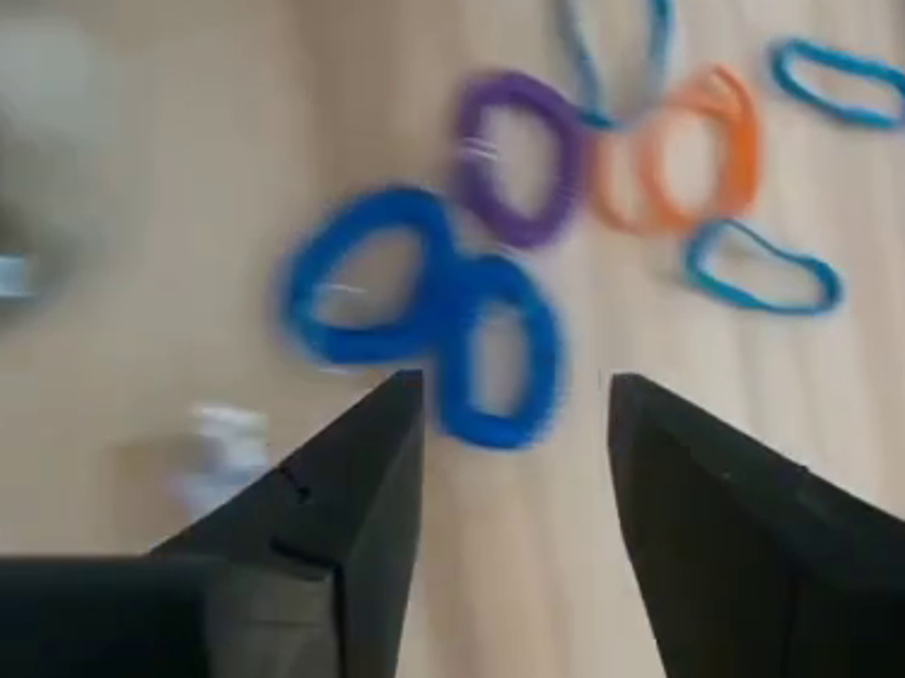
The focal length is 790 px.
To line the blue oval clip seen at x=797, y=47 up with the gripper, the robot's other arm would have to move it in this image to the left.
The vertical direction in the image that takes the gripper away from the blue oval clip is down.
